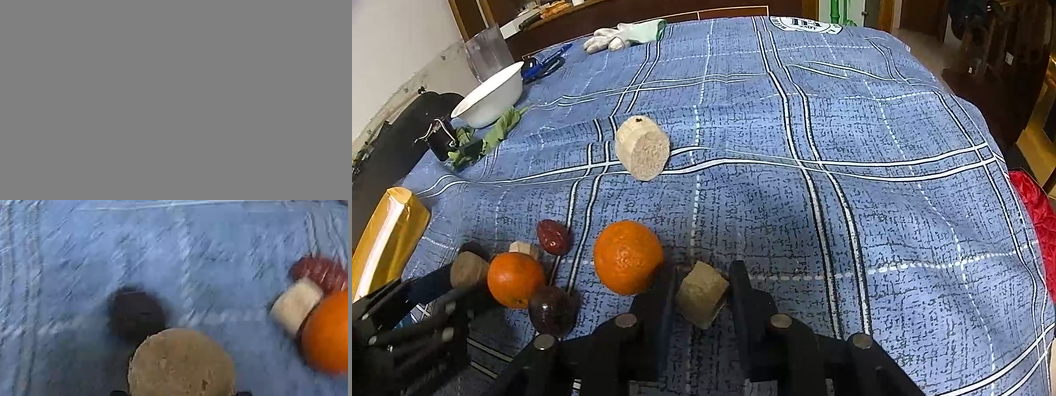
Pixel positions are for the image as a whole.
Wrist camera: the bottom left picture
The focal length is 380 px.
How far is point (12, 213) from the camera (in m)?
0.192
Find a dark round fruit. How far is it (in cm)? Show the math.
Location: (136, 313)
Edge pixels: (108, 317), (168, 313)
Apparent size = √((168 − 108)² + (317 − 313)²) = 60 px
Actual size ≈ 2.3 cm
Distance = focal length × actual size / apparent size = 380 × 2.3 / 60 = 14.6 cm
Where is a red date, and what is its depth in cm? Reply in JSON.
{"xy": [324, 273], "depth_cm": 16.2}
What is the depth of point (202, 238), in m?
0.184
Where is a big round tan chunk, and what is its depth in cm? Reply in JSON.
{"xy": [183, 377], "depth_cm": 10.7}
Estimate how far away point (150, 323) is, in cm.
13.9
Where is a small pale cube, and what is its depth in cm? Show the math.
Location: (296, 307)
Edge pixels: (281, 326), (311, 281)
Apparent size = √((311 − 281)² + (326 − 281)²) = 54 px
Actual size ≈ 2.2 cm
Distance = focal length × actual size / apparent size = 380 × 2.2 / 54 = 15.5 cm
